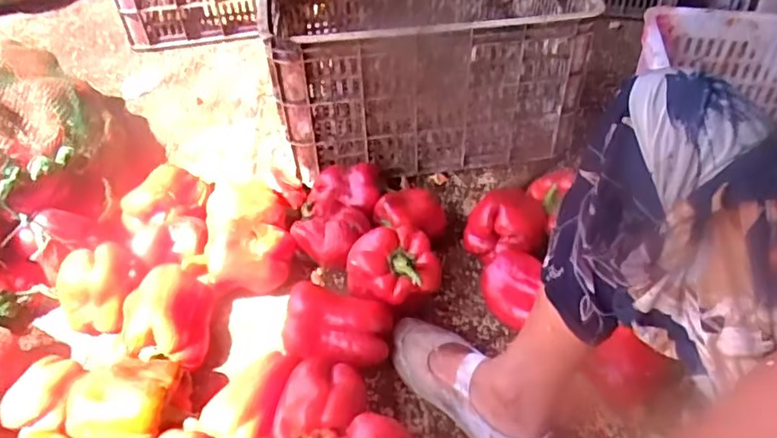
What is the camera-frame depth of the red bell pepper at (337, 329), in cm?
72.5
